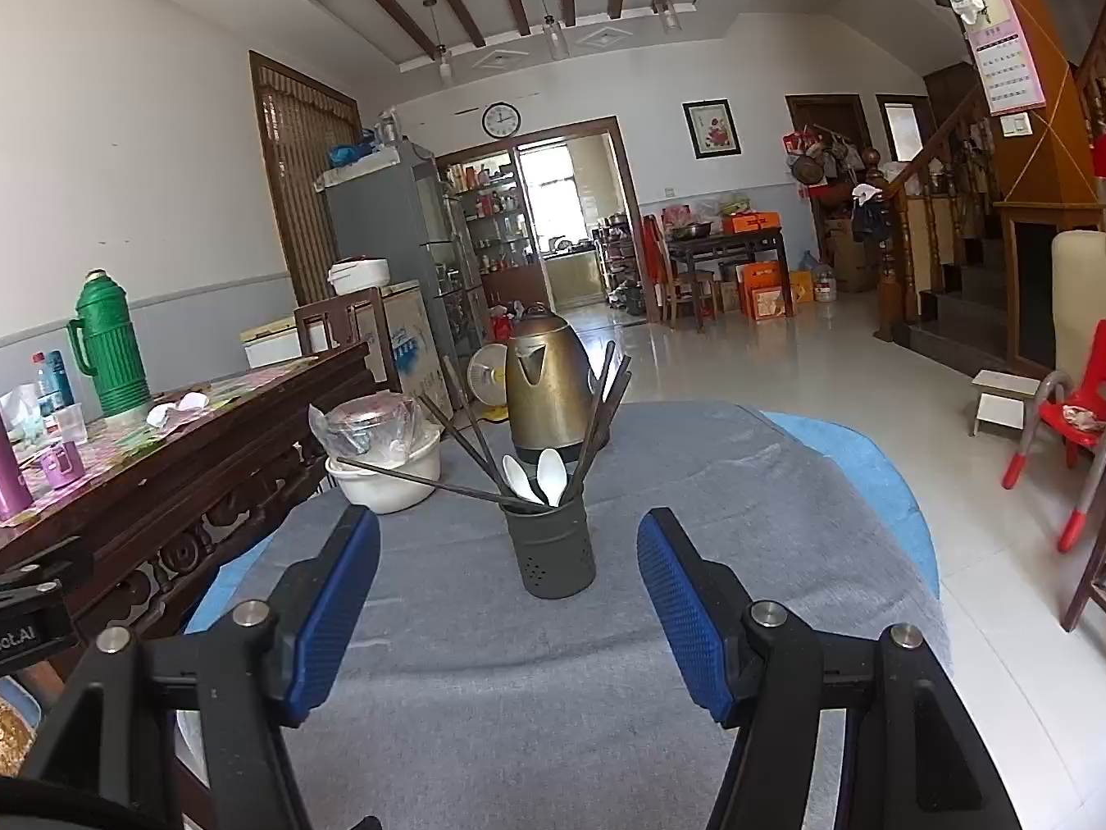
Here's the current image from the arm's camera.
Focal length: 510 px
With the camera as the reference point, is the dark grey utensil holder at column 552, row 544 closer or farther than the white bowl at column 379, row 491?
closer
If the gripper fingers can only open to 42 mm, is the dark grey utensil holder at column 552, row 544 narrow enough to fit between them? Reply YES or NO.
NO
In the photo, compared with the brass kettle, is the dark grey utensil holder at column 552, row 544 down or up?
down
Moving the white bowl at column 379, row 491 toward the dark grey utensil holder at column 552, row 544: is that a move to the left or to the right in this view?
right
